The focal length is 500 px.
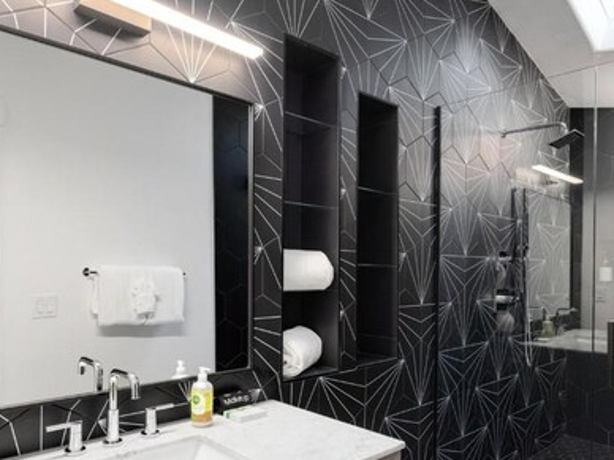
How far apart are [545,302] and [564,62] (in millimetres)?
1773

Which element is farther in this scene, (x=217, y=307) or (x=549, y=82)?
(x=549, y=82)

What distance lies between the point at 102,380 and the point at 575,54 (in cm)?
361

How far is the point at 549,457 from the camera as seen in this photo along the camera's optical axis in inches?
120

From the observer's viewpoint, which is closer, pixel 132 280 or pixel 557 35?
pixel 132 280

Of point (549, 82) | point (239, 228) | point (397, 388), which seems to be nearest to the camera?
point (239, 228)

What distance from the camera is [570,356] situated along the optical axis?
2999 mm

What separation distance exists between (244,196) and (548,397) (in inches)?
97.2

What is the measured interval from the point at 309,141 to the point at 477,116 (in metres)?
1.26

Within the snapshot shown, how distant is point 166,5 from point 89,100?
413 millimetres

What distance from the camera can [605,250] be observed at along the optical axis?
2.68 metres

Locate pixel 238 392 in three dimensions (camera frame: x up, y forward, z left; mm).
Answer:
(-559, 1652, 237)

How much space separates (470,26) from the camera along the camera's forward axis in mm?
3121

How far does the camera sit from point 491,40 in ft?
10.9

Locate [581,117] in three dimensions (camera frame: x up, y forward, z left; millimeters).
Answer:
(639, 2985, -1574)

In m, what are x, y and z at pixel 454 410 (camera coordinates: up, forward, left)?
(-0.98, 2.68, -0.80)

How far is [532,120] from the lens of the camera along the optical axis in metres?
3.30

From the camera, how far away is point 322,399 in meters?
1.98

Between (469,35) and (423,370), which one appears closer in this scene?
(423,370)

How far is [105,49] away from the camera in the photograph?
1418 mm

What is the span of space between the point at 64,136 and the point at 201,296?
0.65 metres

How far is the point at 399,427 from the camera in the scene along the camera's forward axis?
2.33 m

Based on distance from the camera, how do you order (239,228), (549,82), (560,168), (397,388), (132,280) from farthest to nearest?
1. (549,82)
2. (560,168)
3. (397,388)
4. (239,228)
5. (132,280)
